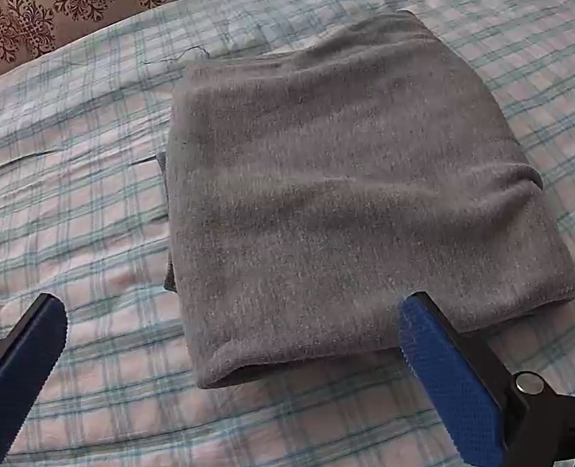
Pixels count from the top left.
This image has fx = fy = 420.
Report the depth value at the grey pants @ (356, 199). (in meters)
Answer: 0.231 meters
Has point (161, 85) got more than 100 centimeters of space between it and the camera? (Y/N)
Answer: N
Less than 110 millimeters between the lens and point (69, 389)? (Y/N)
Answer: N
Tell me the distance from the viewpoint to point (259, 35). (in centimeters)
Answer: 41.8 centimeters
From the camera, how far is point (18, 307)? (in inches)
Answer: 10.9 inches
